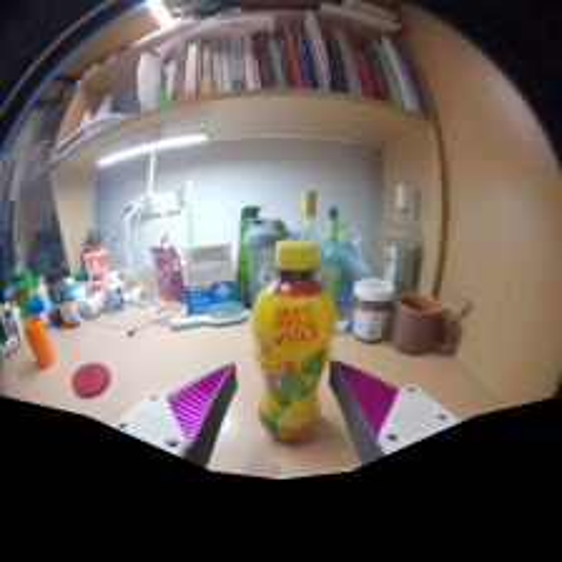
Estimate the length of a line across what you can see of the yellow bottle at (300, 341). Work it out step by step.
Physical size ≈ 5.1 cm
Edge pixels: (257, 341), (329, 341)
Size in the image = 329 - 257 = 72 px
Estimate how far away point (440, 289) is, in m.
0.376
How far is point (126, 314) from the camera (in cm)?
46.9
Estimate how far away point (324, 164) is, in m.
0.640
